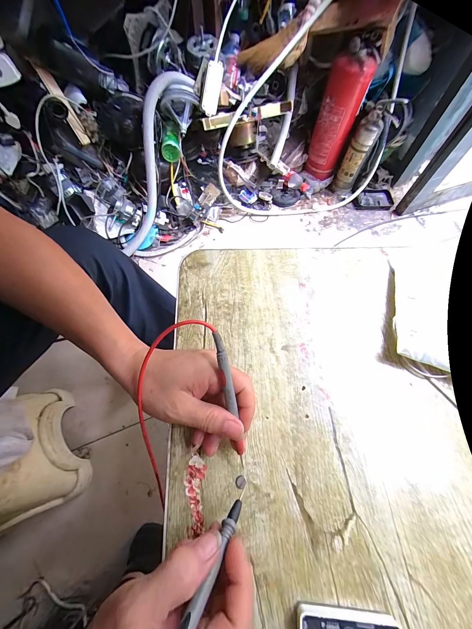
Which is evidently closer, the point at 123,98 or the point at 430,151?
the point at 123,98

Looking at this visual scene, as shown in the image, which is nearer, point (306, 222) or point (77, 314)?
point (77, 314)

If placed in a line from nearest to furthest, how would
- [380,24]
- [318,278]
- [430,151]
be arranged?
1. [318,278]
2. [380,24]
3. [430,151]

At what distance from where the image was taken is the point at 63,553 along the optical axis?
576 millimetres

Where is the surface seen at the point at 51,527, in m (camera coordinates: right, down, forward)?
(-0.466, 0.536, 0.597)

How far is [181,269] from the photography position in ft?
1.216

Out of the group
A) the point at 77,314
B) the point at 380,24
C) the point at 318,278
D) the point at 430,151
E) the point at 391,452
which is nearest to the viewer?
the point at 77,314

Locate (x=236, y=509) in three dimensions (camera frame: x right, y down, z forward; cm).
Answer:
(0.0, 17.8, 21.7)

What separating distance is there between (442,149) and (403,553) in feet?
3.892

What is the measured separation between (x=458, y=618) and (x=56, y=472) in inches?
27.93

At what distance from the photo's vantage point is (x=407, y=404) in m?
0.294

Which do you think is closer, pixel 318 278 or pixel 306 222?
pixel 318 278

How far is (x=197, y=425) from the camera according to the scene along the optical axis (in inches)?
8.37

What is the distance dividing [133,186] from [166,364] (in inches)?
40.34

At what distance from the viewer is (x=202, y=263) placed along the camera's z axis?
1.235 ft

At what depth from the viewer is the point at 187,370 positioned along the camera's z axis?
0.220 metres

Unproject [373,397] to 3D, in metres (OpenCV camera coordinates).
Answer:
(0.171, 0.103, 0.296)

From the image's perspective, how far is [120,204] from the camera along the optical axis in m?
0.912

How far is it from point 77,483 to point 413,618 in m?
0.686

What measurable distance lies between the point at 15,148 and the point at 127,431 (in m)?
1.003

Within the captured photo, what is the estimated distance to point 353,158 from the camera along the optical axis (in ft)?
3.294

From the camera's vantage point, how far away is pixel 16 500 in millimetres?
466

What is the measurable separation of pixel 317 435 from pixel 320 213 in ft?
3.456
